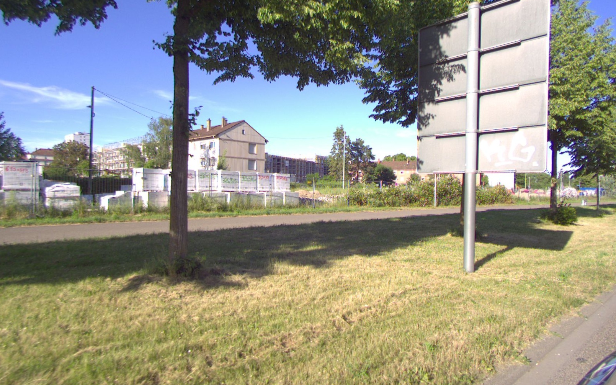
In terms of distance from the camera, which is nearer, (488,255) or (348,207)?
(488,255)

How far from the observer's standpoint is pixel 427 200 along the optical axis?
3059 centimetres

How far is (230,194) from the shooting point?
19113mm

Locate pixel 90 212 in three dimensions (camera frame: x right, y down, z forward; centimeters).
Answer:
(-839, 76, 1430)

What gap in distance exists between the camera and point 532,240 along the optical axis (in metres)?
12.3

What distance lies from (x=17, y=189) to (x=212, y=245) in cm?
1040

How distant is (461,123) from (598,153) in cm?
2398

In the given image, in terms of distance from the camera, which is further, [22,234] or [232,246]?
[22,234]

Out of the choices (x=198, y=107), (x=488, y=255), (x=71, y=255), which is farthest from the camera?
(x=488, y=255)

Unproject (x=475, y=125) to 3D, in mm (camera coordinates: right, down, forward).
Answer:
(3109, -1191, 7216)

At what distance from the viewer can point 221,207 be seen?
18.2 meters

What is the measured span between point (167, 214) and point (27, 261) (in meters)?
8.53

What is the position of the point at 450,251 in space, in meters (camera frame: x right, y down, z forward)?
(3.49, 1.39, 9.51)

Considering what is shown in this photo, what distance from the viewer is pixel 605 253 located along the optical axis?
8.88 m

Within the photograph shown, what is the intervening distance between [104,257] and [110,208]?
864 centimetres

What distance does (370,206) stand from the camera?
81.5 feet

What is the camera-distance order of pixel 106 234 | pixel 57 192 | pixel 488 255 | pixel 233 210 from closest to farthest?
pixel 488 255, pixel 106 234, pixel 57 192, pixel 233 210

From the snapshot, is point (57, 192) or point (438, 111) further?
point (57, 192)

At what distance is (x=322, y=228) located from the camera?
519 inches

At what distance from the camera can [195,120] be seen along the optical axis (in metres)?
5.84

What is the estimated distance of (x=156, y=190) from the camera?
17456mm

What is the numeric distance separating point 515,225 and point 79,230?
57.1ft

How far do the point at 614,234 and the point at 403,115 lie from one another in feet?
27.5
